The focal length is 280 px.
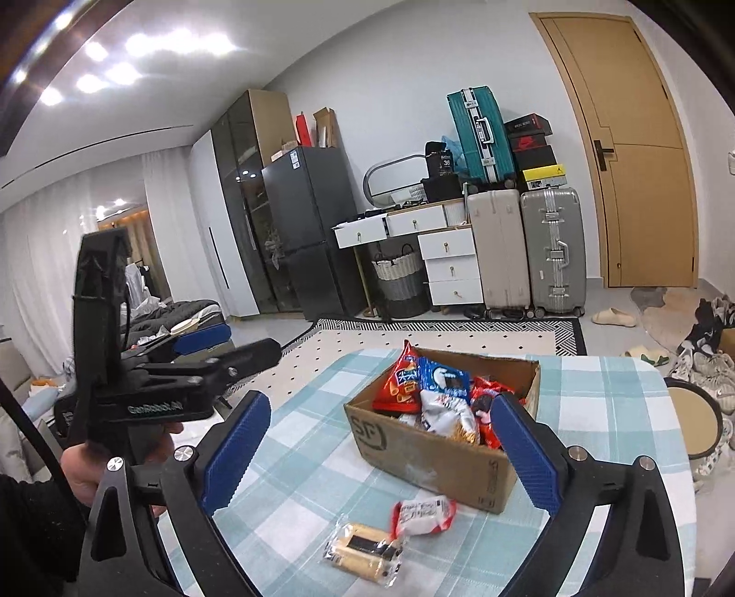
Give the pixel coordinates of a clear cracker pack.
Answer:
[364,554]

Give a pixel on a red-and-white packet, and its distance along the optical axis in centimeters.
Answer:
(423, 510), 24.0 centimeters

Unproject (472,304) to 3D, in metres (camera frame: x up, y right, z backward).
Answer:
(0.088, 0.629, -1.833)

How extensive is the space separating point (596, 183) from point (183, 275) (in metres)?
4.32

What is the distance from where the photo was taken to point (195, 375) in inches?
5.02

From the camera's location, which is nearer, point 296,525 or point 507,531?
point 507,531

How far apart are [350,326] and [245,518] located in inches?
77.24

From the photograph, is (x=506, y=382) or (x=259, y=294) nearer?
(x=506, y=382)

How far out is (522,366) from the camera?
1.038ft

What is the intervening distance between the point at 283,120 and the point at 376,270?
1896mm

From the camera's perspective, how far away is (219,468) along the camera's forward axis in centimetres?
6.9

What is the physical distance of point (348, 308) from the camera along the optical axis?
2.31 meters

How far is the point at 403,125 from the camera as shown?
1868 millimetres

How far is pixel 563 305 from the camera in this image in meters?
1.43

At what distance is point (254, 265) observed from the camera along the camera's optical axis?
277.9 centimetres

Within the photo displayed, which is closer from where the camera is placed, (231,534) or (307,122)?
(231,534)

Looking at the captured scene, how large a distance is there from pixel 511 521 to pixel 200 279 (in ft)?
12.68

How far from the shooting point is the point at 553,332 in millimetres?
1376

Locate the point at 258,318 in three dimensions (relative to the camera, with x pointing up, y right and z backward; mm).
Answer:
(-8, -1464, -3195)
